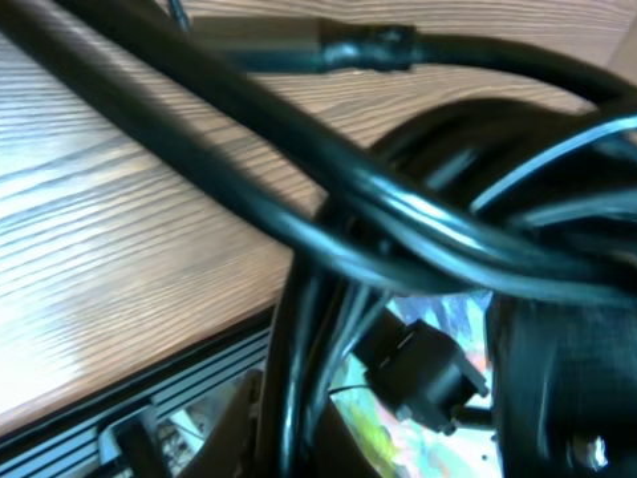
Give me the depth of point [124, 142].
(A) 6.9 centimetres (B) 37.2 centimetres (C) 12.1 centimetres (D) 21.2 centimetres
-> (D) 21.2 centimetres
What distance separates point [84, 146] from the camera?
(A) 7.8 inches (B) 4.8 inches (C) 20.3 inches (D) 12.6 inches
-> (A) 7.8 inches
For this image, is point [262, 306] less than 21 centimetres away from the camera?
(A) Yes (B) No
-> (B) No
